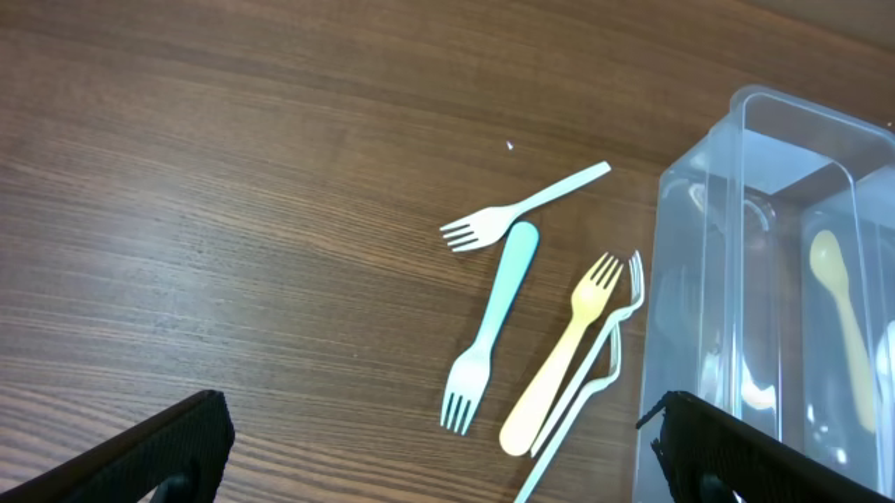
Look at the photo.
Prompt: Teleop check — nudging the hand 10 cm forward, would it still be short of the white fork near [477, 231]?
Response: Yes.

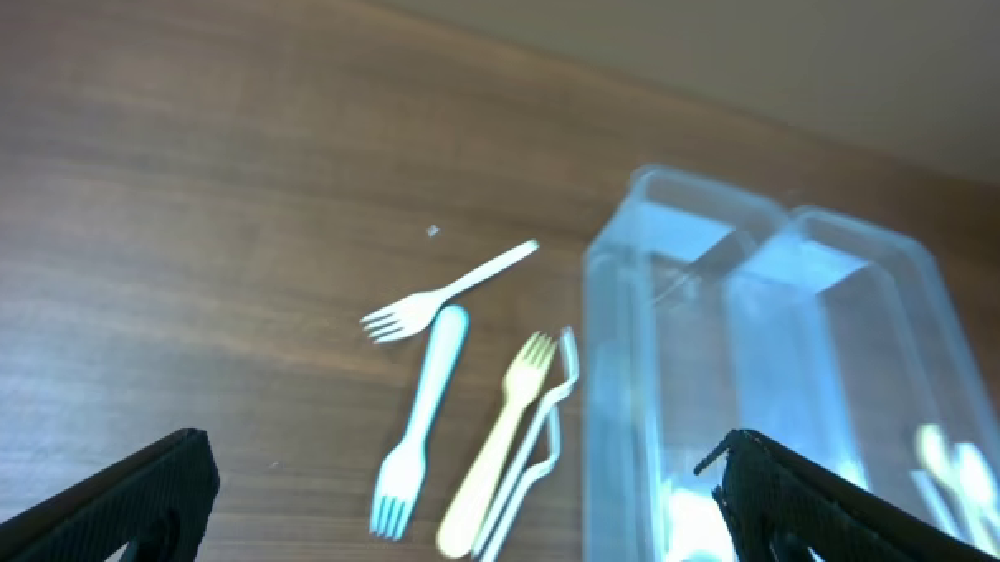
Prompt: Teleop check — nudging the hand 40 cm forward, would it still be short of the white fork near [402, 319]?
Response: No.

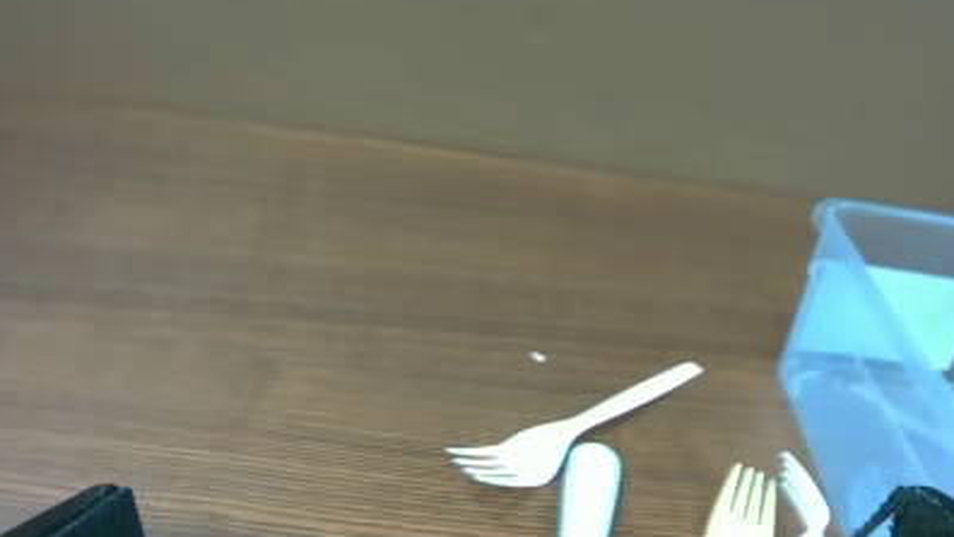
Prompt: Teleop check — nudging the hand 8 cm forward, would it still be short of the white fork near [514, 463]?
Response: Yes.

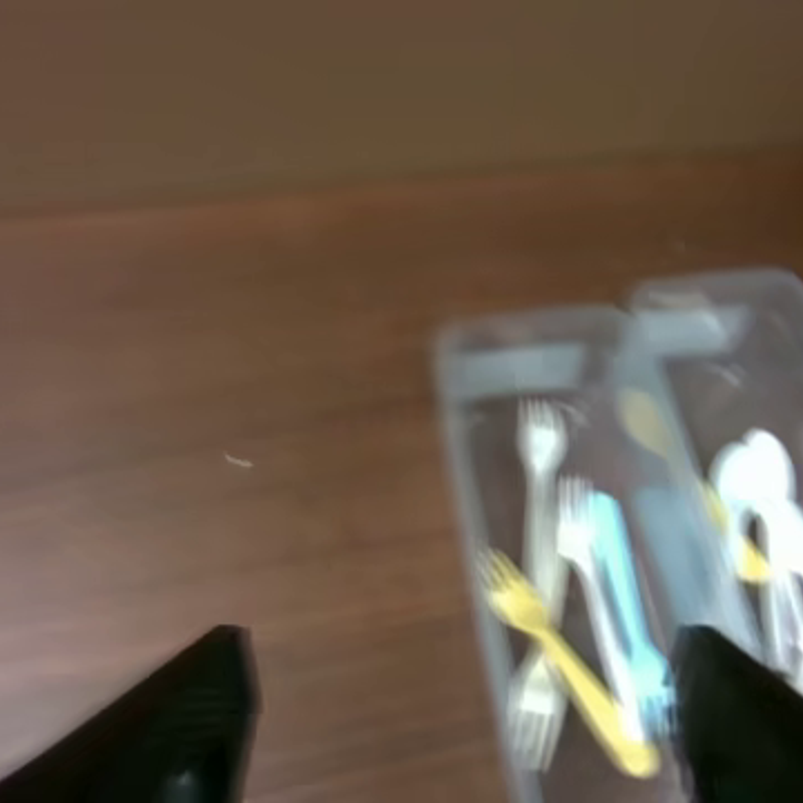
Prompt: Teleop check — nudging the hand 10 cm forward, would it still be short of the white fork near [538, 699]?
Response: Yes.

